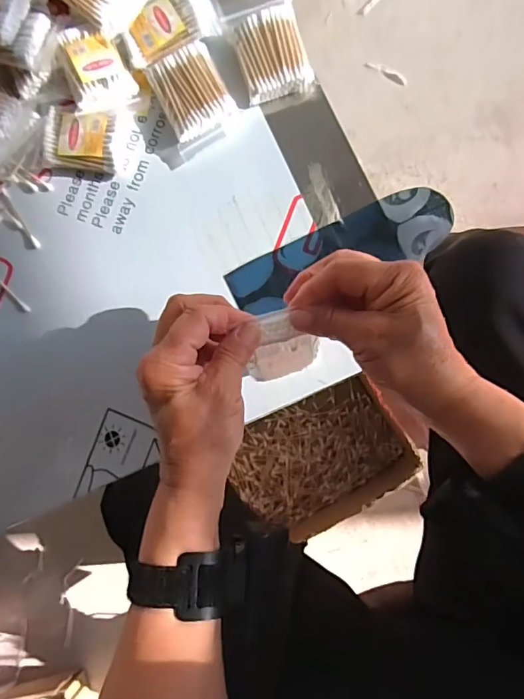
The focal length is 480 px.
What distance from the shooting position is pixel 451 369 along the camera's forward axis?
0.270m

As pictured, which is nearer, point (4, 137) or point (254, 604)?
point (254, 604)

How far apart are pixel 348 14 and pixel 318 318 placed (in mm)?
878

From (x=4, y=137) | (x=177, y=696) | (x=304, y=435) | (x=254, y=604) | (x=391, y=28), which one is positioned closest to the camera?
(x=177, y=696)

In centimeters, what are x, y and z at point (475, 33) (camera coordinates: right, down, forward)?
(39.2, -58.0, 89.2)

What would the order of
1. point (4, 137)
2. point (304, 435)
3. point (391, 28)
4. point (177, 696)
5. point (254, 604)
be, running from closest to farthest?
point (177, 696) → point (254, 604) → point (4, 137) → point (304, 435) → point (391, 28)

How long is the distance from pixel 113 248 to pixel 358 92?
2.234ft

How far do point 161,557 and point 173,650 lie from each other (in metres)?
0.047

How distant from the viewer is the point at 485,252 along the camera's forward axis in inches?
14.76

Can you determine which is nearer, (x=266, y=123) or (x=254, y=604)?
(x=254, y=604)

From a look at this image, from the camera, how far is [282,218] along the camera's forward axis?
0.423 m

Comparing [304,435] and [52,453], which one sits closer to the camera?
[52,453]

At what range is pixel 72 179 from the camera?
0.452 metres

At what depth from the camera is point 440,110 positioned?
0.887m

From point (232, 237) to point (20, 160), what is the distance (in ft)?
0.710

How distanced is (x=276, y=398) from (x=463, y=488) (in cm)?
16.5

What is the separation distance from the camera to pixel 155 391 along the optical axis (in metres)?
0.279

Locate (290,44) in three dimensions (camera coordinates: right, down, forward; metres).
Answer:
(0.025, -0.264, 0.421)

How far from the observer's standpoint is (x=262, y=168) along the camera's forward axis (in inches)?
16.90

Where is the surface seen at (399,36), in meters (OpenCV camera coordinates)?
(0.256, -0.582, 0.902)

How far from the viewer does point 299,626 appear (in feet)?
1.298

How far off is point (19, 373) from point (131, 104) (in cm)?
26.7

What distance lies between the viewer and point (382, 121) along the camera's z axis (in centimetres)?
89.2
